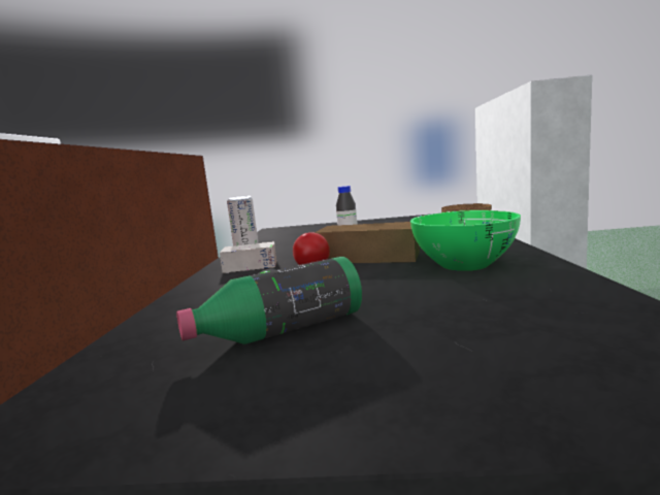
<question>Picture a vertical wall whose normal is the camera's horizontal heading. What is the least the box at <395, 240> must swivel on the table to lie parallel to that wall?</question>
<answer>18 deg</answer>
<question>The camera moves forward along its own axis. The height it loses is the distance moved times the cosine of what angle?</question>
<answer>79 deg</answer>
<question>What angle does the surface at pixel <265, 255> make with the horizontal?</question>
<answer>90 deg</answer>
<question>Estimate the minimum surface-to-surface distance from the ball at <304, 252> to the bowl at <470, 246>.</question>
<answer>15 centimetres</answer>
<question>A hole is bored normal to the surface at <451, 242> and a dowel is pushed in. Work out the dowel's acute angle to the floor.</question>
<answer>20 deg</answer>
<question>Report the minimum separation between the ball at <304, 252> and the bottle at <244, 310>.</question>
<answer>18 centimetres</answer>
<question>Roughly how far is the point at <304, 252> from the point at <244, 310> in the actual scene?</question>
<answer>30 centimetres</answer>
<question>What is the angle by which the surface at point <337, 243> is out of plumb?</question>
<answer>0 deg</answer>
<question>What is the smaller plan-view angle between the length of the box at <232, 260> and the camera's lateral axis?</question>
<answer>4 deg</answer>
